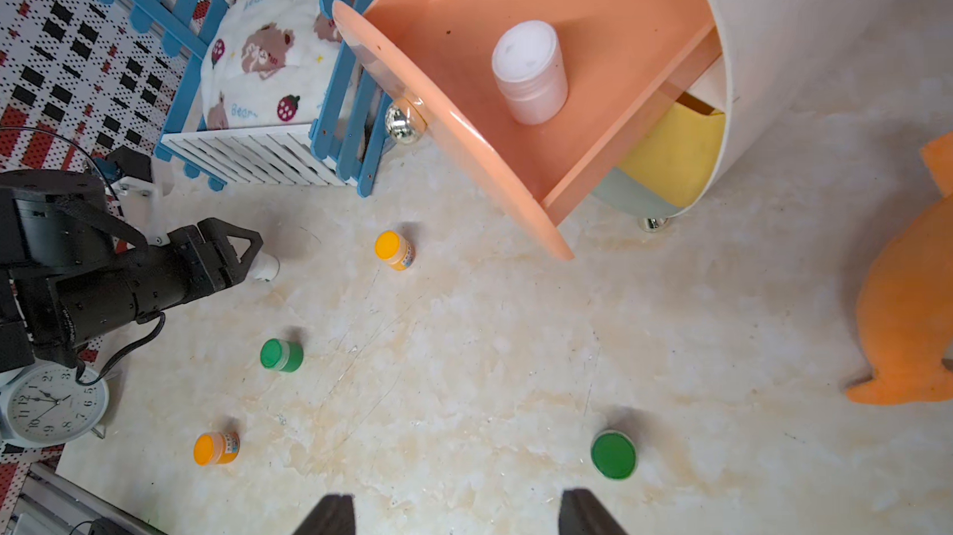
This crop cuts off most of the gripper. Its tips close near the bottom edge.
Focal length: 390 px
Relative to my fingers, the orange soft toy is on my right.
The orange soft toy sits 24.0 centimetres from the camera.
